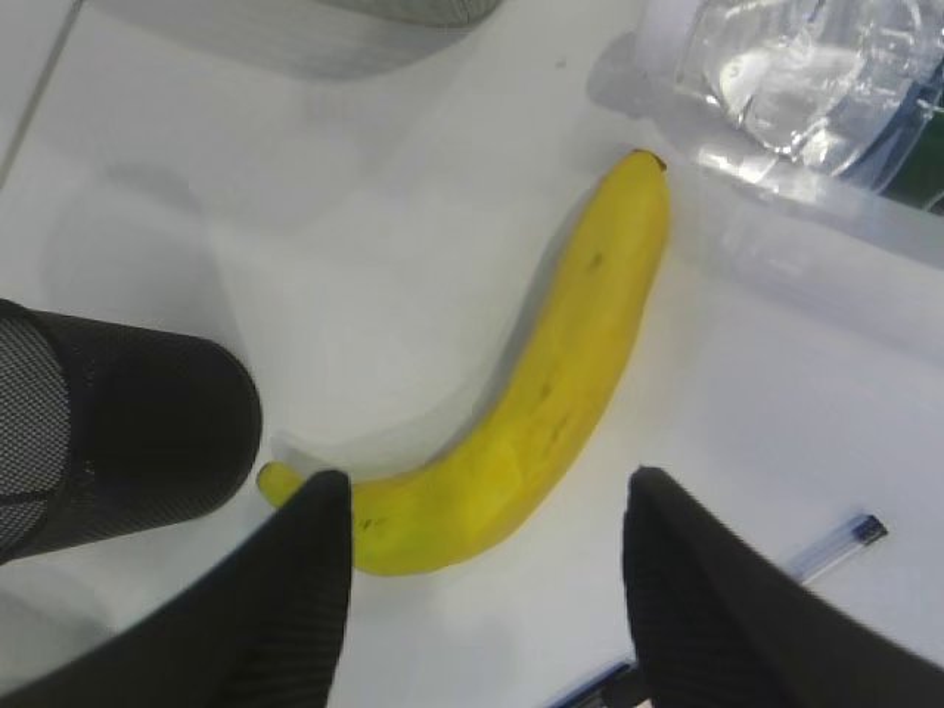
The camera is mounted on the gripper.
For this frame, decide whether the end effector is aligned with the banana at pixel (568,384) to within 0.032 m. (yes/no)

no

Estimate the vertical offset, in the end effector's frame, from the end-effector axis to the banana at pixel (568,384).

down by 0.031 m

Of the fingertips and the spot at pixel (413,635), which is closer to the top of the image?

the fingertips

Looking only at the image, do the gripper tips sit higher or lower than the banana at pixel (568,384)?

lower

